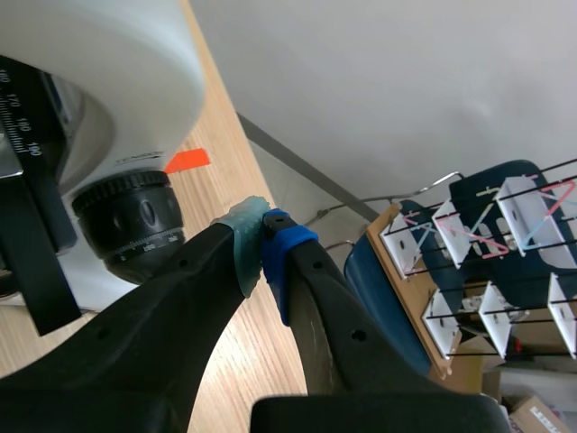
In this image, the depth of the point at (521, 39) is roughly 83.2cm.
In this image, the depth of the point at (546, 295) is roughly 93.3cm.
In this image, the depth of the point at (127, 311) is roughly 6.9cm.
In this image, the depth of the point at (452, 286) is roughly 117.0cm.
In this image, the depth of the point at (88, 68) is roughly 9.6cm.
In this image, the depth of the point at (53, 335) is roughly 27.1cm.
